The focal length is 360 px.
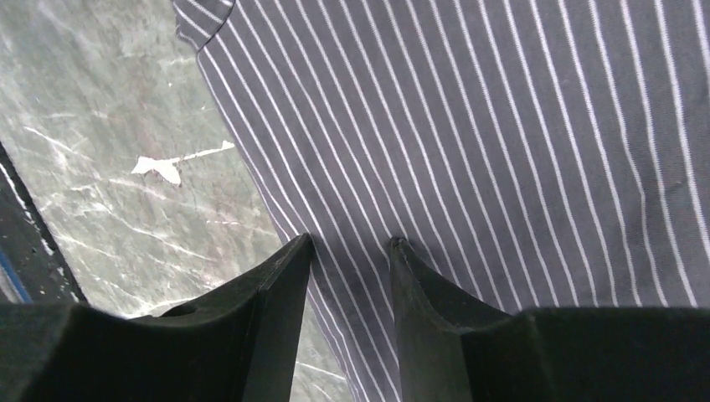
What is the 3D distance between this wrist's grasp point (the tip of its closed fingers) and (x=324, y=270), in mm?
19

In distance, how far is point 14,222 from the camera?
0.820ft

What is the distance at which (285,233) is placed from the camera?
0.525ft

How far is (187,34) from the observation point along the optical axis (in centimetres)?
13.9

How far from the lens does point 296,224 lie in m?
0.15

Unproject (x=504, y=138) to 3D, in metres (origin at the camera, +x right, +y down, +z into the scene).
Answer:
(0.047, -0.020, 0.118)

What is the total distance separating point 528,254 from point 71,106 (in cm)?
23.4

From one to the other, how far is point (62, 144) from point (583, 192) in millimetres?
260

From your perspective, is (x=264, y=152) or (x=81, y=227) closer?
(x=264, y=152)

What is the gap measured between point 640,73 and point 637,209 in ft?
0.14

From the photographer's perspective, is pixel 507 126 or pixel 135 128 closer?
pixel 507 126

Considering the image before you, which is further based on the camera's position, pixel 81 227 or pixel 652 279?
pixel 81 227

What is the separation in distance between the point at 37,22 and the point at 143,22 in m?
0.07

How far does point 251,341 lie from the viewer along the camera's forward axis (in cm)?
7.2

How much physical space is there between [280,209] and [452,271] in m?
0.08

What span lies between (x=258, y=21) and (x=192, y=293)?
0.16m

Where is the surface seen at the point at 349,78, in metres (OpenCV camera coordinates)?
(-0.004, -0.041, 0.124)

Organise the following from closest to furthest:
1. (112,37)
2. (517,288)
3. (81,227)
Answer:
1. (517,288)
2. (112,37)
3. (81,227)

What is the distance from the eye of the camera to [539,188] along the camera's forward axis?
122 millimetres

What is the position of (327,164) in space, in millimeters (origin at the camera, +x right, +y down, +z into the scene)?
(-13, -13, 140)

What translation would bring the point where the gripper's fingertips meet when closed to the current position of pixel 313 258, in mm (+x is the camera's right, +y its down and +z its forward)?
(-15, 7, 10)

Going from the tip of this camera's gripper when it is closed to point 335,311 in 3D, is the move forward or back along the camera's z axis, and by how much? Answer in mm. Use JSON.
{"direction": "forward", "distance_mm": 18}

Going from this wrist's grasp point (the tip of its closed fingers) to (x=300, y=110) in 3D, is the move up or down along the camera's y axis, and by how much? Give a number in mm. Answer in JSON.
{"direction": "up", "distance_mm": 51}

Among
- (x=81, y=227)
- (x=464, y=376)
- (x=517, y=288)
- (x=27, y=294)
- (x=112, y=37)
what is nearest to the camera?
(x=464, y=376)

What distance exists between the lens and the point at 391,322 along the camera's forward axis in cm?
16.1

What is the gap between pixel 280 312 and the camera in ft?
0.32

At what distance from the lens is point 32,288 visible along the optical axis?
0.904 feet
